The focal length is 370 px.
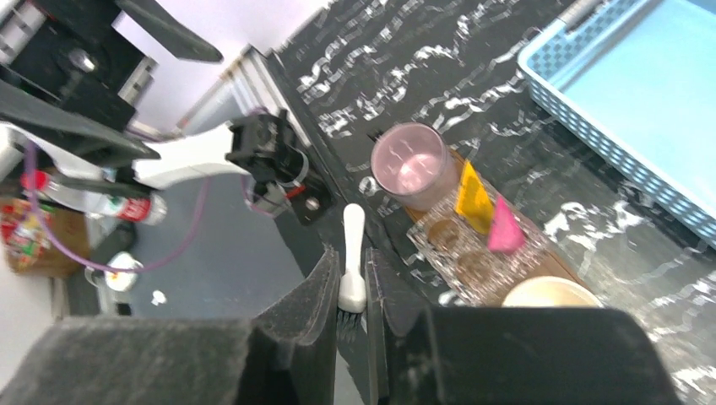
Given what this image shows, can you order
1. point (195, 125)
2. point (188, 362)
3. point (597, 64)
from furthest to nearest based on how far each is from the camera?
point (195, 125)
point (597, 64)
point (188, 362)

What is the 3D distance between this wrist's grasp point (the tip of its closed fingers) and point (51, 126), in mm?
249

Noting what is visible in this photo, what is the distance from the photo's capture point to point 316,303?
0.086 meters

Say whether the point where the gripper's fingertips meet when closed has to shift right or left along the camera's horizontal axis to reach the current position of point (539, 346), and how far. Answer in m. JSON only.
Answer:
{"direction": "right", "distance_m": 0.018}

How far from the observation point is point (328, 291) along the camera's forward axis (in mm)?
95

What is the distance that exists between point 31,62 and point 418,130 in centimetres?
34.8

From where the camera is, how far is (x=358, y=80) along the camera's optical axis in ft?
2.030

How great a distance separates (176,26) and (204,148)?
0.891ft

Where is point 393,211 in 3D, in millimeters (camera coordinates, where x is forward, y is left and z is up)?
(529, -51, -7)

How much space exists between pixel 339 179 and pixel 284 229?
0.125 meters

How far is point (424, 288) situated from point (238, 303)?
0.323 metres

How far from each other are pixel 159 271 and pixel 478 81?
680 mm

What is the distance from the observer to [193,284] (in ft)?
2.212

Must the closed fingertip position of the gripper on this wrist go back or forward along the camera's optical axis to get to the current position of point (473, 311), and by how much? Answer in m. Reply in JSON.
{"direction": "back", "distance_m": 0.115}

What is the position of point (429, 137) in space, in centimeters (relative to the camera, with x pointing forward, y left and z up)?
(43.2, -8.3, 8.1)

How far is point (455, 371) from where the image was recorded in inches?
1.20

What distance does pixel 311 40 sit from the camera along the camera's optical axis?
0.695 meters

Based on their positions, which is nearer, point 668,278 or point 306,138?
point 668,278

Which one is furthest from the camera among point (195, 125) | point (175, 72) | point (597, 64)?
point (195, 125)

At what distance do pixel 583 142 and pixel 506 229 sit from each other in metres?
0.223

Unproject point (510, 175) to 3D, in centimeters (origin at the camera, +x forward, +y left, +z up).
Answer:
(46.8, -19.4, 3.9)

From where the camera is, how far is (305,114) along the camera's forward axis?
655 millimetres

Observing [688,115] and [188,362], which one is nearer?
[188,362]

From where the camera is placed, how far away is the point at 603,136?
1.215 ft

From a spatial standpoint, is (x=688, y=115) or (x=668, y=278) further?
(x=688, y=115)

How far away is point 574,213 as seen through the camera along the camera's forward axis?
424 millimetres

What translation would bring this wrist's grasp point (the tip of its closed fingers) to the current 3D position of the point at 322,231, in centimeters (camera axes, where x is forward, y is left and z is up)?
(42.7, 5.6, -2.1)
